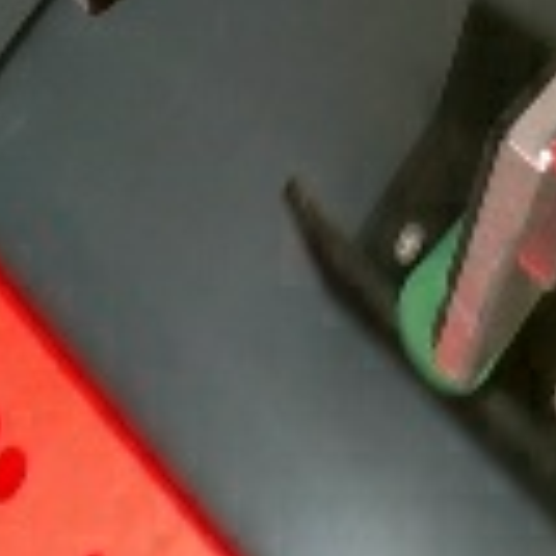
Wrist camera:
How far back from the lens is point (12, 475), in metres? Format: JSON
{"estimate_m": 0.318}
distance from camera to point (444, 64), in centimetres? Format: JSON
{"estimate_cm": 36.8}
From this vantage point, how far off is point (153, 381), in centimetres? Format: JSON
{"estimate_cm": 36.1}
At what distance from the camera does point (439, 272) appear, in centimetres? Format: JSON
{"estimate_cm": 24.8}
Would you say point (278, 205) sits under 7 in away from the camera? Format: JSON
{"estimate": false}
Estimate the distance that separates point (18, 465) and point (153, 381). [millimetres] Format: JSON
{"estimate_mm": 67}
